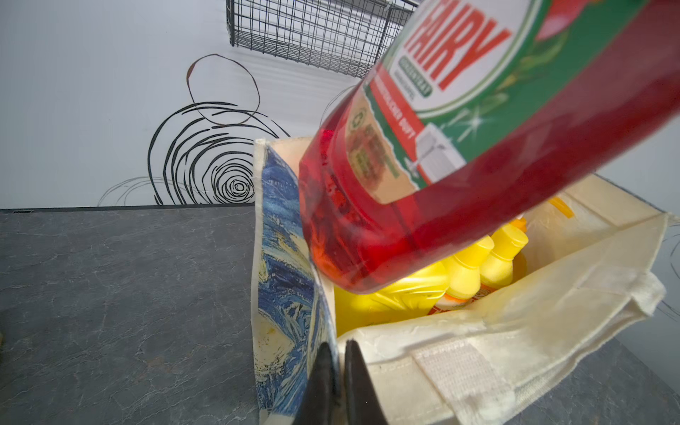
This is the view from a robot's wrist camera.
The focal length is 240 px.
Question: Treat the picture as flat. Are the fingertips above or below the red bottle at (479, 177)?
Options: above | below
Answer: below

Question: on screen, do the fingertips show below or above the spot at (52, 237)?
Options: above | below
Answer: below

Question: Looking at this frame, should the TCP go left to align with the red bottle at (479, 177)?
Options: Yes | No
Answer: No

